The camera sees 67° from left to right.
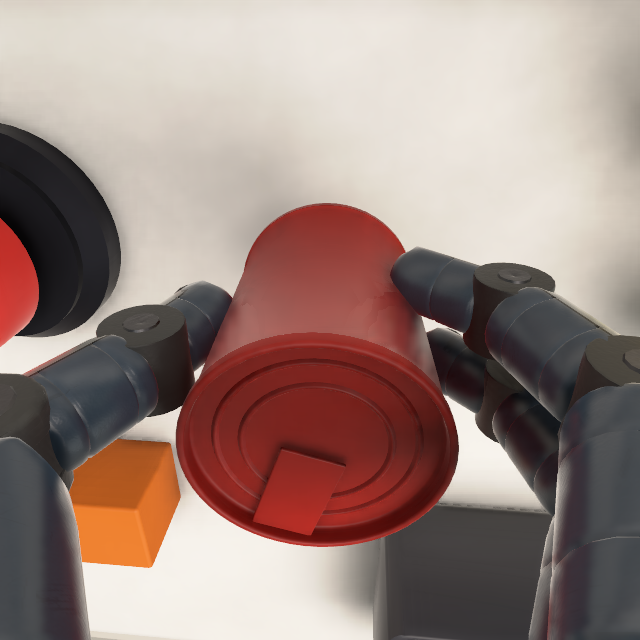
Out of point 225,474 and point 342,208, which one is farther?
point 342,208

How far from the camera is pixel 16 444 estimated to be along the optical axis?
0.073 m

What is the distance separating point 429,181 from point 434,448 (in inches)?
5.33

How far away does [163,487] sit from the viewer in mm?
279

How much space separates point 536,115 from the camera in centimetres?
18.7

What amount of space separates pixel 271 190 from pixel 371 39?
0.227 ft

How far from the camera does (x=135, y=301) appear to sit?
0.243 meters

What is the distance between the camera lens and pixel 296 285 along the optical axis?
0.103 metres

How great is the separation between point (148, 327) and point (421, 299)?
2.36 inches

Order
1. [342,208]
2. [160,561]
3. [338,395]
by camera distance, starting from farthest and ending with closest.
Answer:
1. [160,561]
2. [342,208]
3. [338,395]

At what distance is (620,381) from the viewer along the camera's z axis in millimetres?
68

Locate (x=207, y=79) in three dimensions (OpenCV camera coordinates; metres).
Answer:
(-0.044, -0.094, 0.190)

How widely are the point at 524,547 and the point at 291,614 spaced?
0.193m

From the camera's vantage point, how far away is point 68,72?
193 mm

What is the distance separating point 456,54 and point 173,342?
5.98 inches

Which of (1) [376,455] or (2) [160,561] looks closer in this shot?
(1) [376,455]

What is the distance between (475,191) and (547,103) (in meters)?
0.040

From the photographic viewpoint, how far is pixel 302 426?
0.097 meters

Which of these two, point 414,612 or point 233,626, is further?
point 233,626

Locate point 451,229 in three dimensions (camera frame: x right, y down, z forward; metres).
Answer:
(0.057, -0.039, 0.212)

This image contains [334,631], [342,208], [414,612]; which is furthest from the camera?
[334,631]

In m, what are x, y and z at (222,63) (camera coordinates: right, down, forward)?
(-0.037, -0.099, 0.187)

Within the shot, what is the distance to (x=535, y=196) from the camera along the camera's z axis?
0.663ft
